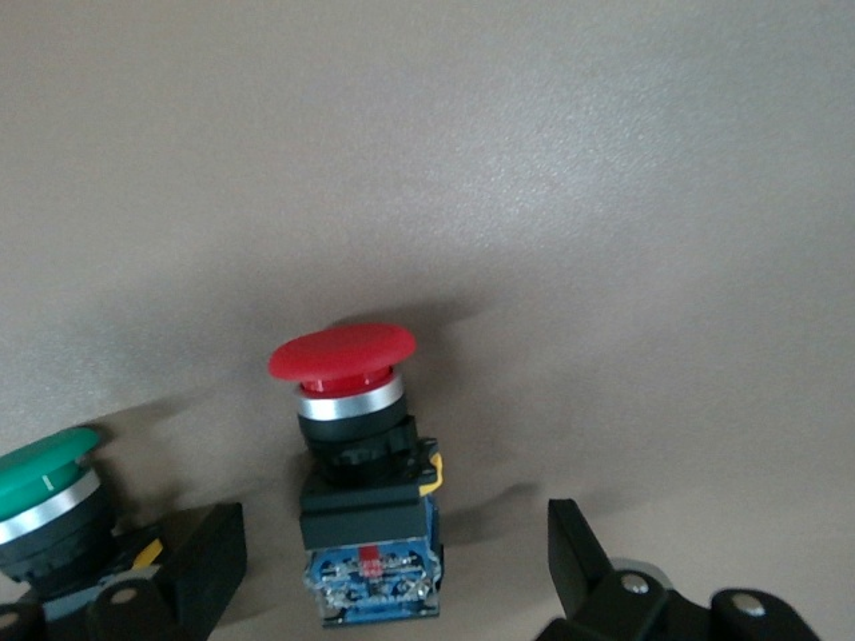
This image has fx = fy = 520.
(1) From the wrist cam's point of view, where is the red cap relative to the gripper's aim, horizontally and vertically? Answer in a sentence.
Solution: Centering the claw on the red cap means moving it 0.5 inches left and 2.0 inches up.
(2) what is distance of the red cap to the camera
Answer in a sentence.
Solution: The estimated depth of the red cap from the camera is 5.6 inches.
